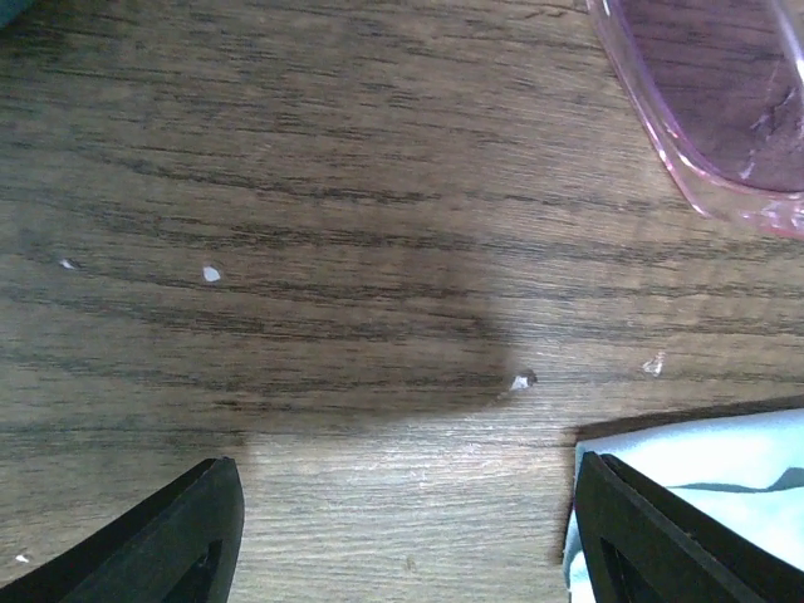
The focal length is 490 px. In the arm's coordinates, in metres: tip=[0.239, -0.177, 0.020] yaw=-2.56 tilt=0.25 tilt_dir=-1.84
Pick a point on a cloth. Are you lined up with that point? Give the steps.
Cloth: at (735, 467)
Going straight down, the gripper lands at: (397, 444)
Offset right in the picture ≈ 0.087 m
Offset up in the picture ≈ -0.015 m
Picture right, in the arm's axes = (cos(yaw), sin(yaw)) = (cos(-2.56), sin(-2.56)) = (-0.836, -0.549)
Picture up, in the arm's axes = (-sin(yaw), cos(yaw)) = (0.549, -0.836)
Move = offset right × picture right + offset up × picture up = 0.087 × (-0.836, -0.549) + (-0.015) × (0.549, -0.836) = (-0.081, -0.035) m
New position = tip + move = (0.239, -0.177) + (-0.081, -0.035) = (0.158, -0.212) m
Distance to move = √((-0.081)² + (-0.035)²) = 0.088 m
Lined up (within 0.02 m)? 0.088 ≥ 0.02, so no
